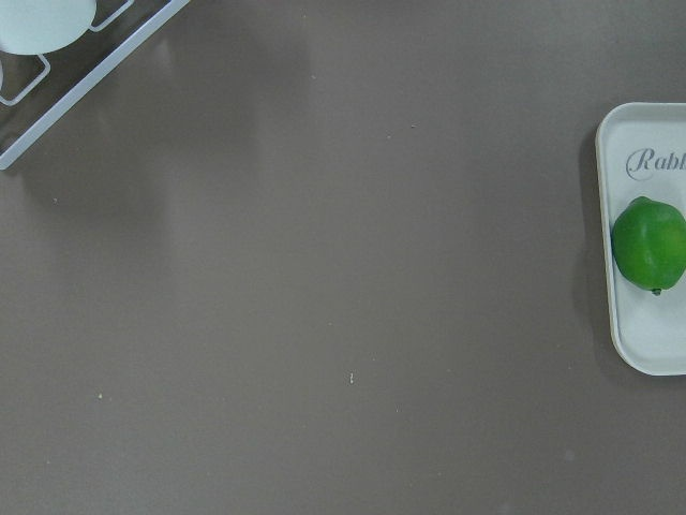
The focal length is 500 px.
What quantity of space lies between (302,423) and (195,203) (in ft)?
0.622

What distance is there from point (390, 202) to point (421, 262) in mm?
54

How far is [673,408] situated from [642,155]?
203mm

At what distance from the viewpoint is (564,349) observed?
1.280 ft

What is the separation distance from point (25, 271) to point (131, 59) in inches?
7.39

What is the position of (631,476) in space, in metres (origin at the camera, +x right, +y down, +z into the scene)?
(0.222, 0.166, 0.381)

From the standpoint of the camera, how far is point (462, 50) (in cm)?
41.3

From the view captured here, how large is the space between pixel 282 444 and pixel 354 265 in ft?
0.480

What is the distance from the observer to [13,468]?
0.369m

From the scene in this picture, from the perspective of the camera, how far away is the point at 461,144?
1.327 ft

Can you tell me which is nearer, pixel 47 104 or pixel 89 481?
pixel 89 481

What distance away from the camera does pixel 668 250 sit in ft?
1.200

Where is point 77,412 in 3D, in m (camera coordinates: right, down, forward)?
(-0.200, 0.114, 0.374)

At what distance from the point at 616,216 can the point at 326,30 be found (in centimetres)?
28.1

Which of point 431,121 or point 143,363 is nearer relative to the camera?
point 143,363

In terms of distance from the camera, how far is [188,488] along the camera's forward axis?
37.1cm

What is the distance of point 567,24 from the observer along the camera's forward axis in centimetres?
41.8

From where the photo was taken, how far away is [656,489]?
1.248 feet

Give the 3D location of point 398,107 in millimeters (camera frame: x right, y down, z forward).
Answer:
(44, -124, 406)

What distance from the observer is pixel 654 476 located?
0.382 metres
